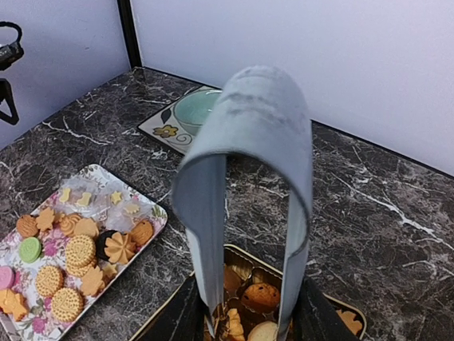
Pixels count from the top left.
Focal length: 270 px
Compared with the golden cookie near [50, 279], the jaws are further to the right in the image.
The correct sideways move for the gripper to line up with the floral tray near [40, 325] is to the left.
